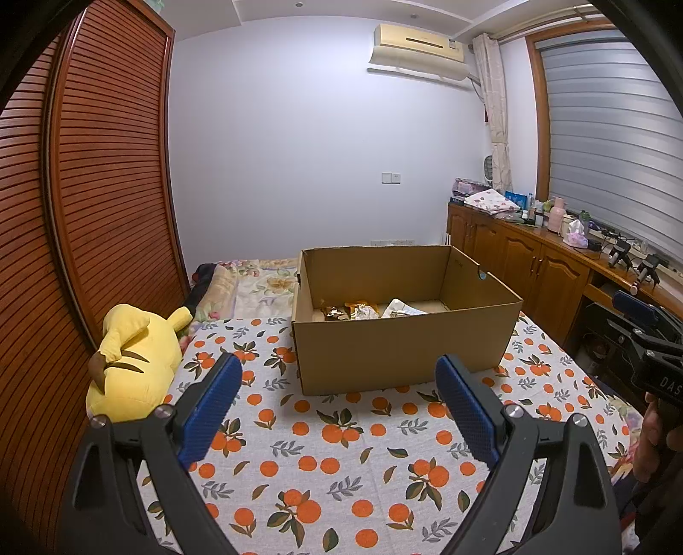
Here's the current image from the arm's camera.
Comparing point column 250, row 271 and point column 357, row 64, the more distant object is point column 357, row 64.
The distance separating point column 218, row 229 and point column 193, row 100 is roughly 3.8 ft.
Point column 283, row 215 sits 6.8 ft from the camera.
